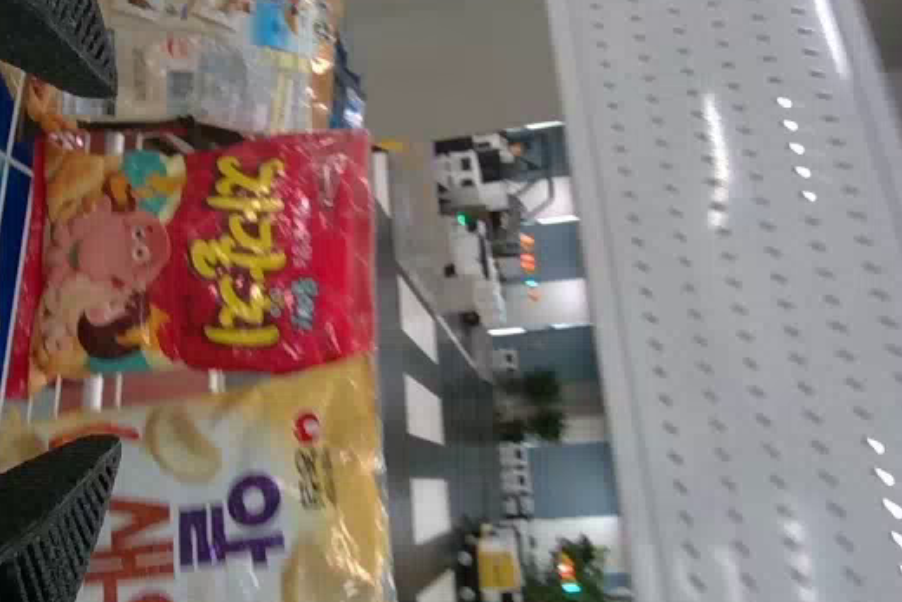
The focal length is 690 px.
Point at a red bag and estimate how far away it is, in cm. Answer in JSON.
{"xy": [226, 259], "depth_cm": 41.2}
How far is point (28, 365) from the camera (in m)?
0.398
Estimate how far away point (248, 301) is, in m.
0.408
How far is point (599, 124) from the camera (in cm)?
44.5
